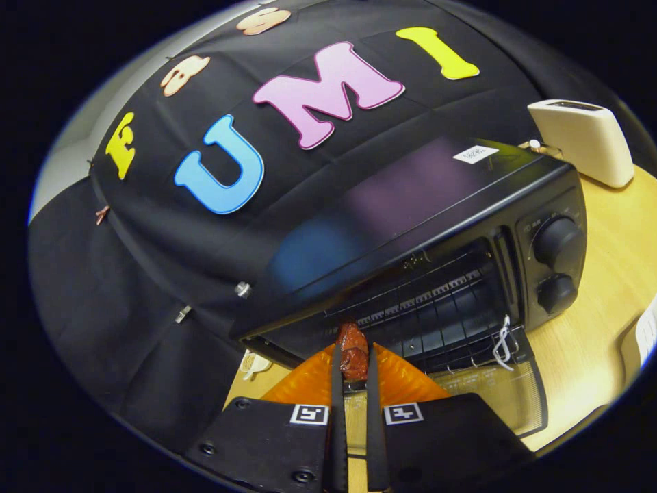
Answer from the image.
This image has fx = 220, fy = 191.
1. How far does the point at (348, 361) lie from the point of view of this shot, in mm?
106 mm.
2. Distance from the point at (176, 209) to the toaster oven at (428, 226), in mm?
881 mm.
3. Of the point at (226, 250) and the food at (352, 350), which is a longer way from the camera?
The point at (226, 250).
